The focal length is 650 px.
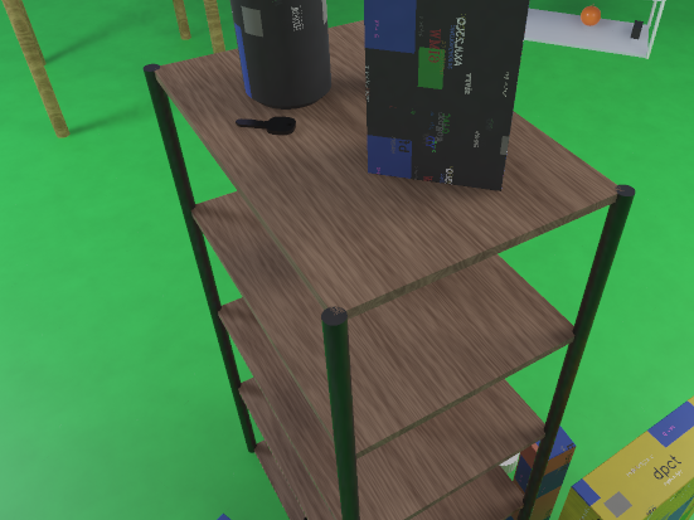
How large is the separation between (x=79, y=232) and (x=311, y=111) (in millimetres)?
944

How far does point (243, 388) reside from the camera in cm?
83.3

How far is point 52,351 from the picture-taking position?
42.89 inches

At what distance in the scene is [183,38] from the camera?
6.283ft

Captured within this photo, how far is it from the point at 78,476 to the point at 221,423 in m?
0.192

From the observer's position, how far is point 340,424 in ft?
1.305

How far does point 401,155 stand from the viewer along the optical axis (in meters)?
0.415

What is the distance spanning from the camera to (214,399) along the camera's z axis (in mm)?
1004

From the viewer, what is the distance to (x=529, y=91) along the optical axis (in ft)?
5.452

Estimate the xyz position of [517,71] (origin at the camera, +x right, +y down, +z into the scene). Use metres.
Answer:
(0.095, -0.105, 0.356)

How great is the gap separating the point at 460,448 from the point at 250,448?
41.8 cm

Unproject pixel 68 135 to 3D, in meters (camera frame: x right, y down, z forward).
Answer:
(-0.622, -0.281, 1.558)

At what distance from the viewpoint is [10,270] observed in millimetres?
1235

